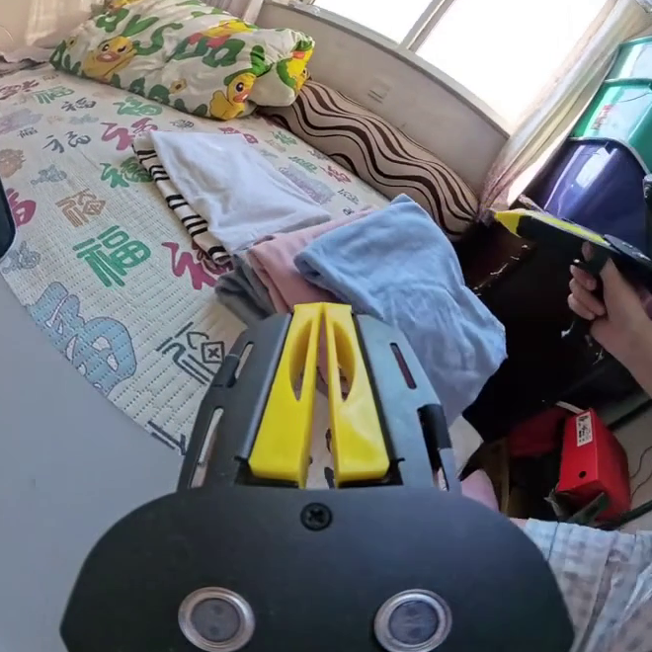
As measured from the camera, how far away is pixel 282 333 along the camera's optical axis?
0.103 metres

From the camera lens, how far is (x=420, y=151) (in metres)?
1.078

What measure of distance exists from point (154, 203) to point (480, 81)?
178.3cm

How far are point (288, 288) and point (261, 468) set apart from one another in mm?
319

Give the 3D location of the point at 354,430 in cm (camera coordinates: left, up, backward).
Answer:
(-0.8, -2.9, -7.3)

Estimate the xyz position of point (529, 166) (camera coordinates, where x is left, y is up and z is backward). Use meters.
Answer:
(-0.907, 0.677, -0.888)

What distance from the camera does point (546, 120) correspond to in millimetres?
746

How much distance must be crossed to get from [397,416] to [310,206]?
2.120 feet

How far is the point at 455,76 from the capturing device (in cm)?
107.5

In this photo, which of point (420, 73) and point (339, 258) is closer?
point (339, 258)

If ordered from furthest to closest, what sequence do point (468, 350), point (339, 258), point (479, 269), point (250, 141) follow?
point (479, 269)
point (250, 141)
point (468, 350)
point (339, 258)

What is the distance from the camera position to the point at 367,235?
0.397m

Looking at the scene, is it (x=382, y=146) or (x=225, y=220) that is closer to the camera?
(x=225, y=220)

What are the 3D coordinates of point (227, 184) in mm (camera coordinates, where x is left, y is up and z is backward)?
(213, 301, -524)

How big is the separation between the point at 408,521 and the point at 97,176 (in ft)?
2.200

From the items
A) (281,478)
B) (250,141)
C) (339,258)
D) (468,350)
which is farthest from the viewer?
(250,141)

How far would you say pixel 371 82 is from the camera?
1.105 meters

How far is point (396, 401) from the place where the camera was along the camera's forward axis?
0.080m

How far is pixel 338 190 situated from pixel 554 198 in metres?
0.863

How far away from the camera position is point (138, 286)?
0.340m

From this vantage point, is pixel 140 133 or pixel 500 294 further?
pixel 500 294

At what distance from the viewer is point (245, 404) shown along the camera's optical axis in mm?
78
